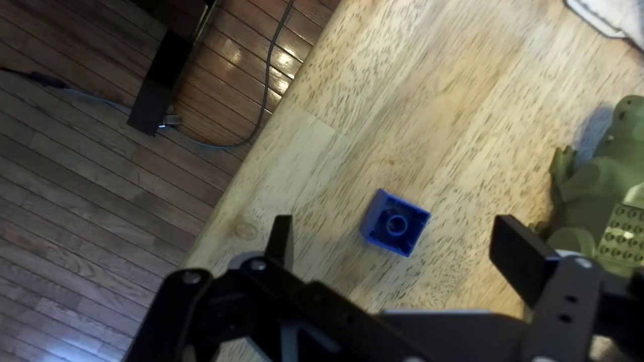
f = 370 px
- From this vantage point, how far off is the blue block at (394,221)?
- 23.5 centimeters.
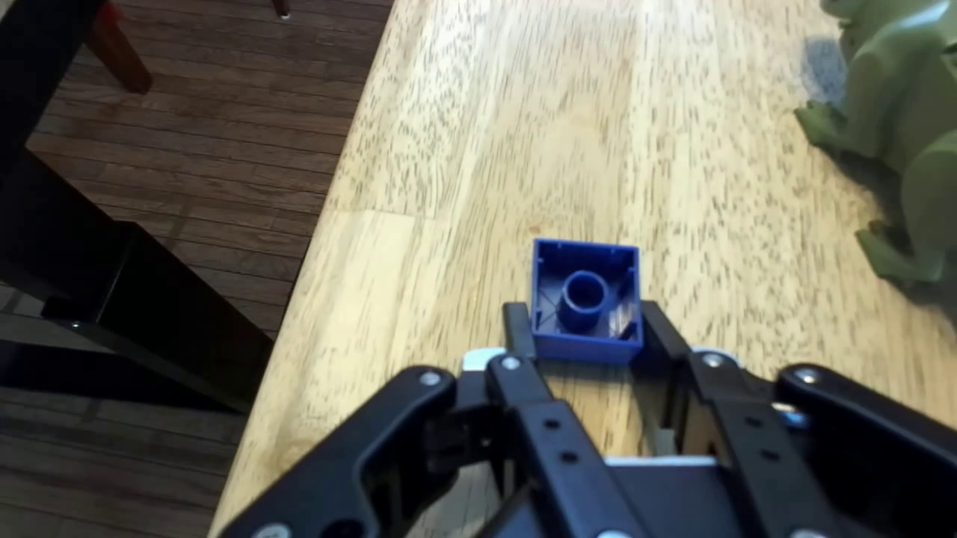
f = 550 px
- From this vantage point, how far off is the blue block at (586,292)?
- 16.6 centimeters.
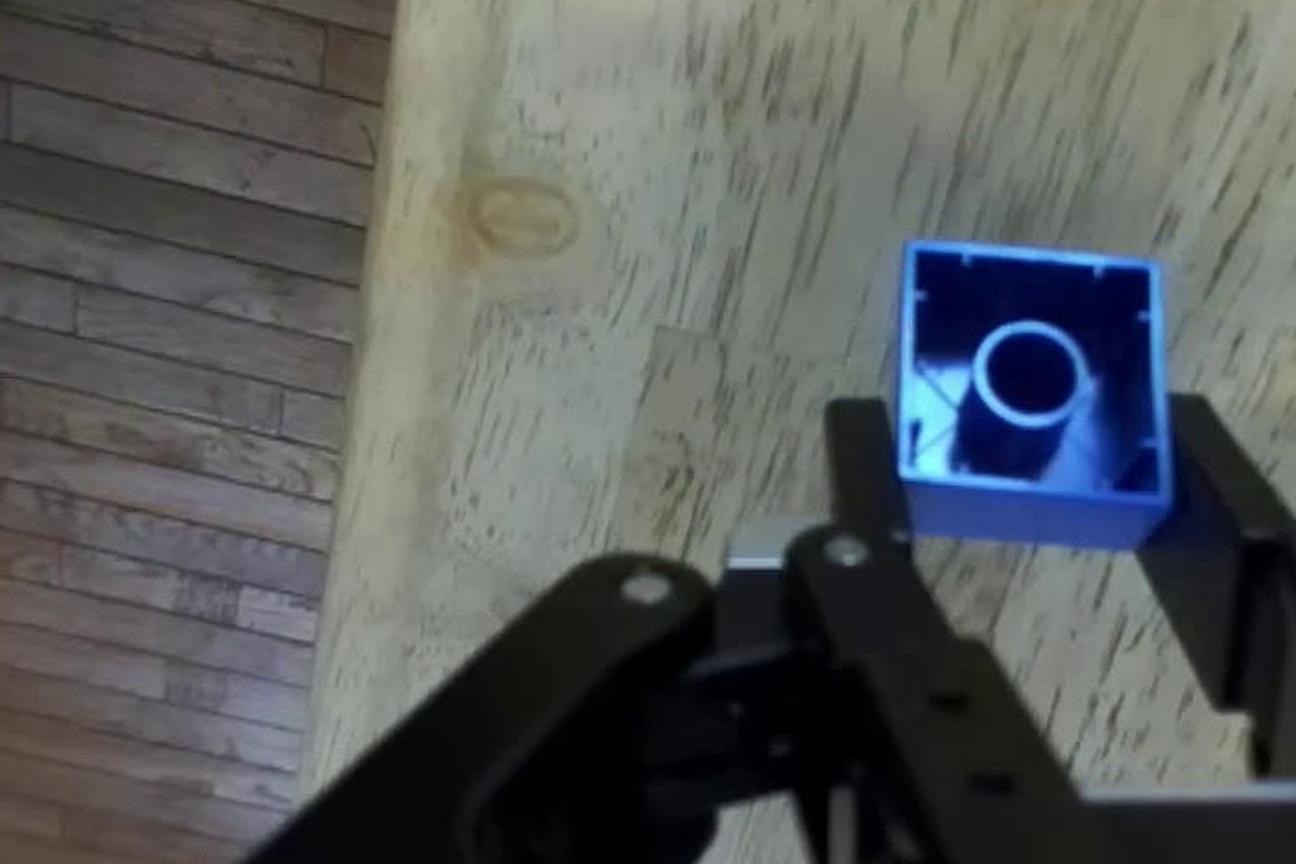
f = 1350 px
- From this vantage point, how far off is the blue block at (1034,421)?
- 15.2 centimeters.
